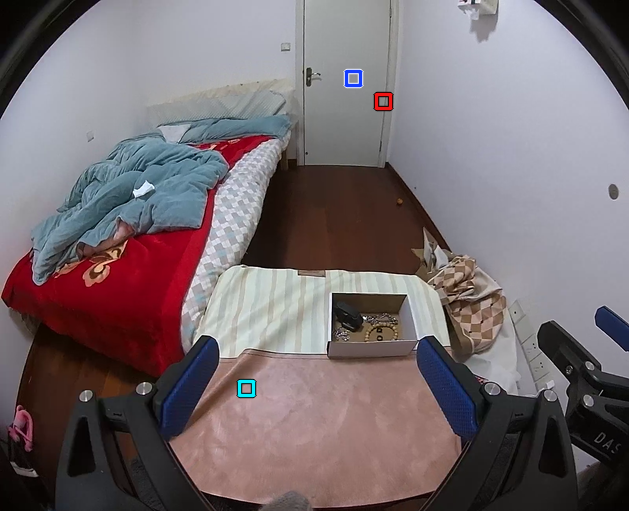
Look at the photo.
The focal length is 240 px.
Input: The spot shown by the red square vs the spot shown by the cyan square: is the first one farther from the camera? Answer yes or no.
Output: yes
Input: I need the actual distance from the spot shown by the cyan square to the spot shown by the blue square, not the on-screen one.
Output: about 2404 millimetres
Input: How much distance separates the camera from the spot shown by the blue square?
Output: about 1700 millimetres
